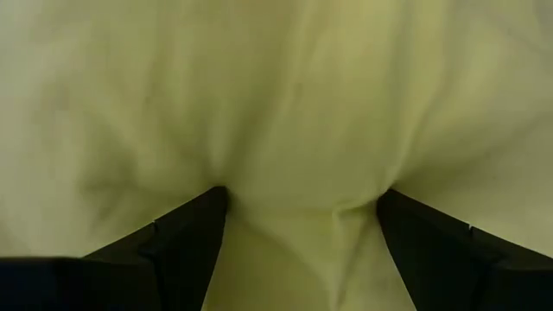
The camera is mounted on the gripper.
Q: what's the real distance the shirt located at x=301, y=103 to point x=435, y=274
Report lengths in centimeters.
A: 6.6 centimeters
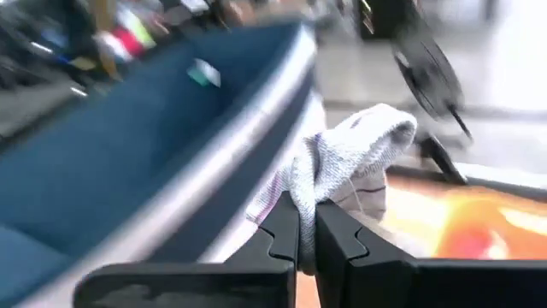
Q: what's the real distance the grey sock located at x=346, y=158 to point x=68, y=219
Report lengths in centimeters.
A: 42.2 centimeters
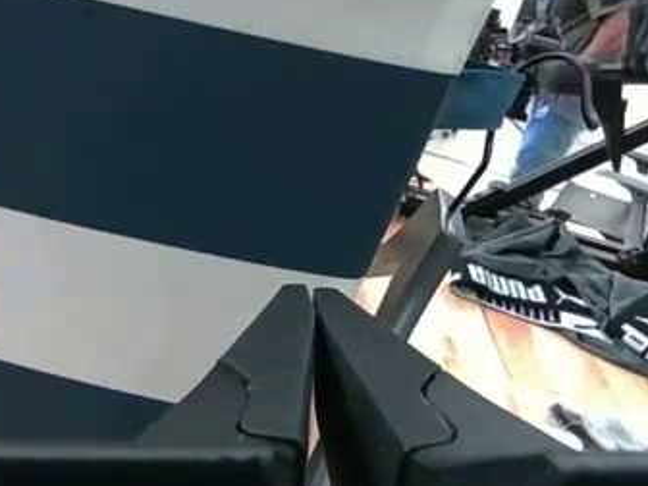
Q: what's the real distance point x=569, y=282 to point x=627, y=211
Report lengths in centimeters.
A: 23.8 centimeters
